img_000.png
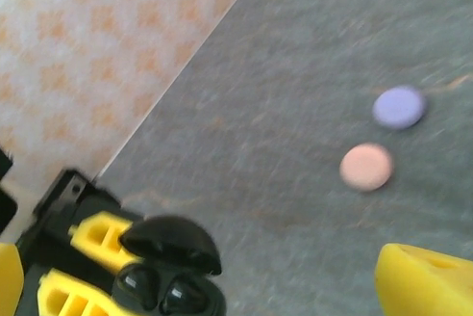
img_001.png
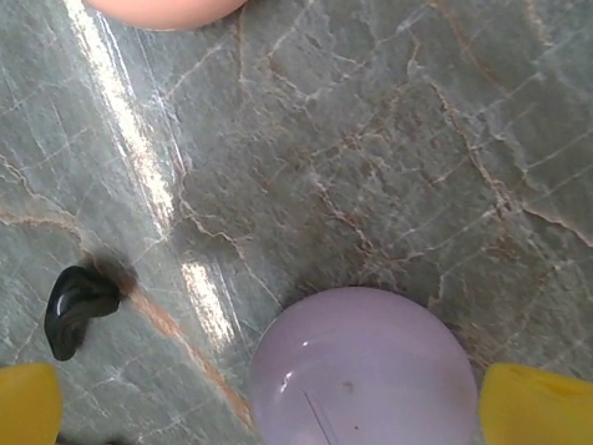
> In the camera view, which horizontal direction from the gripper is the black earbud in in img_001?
left
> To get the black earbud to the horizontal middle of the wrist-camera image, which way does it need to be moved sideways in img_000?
right
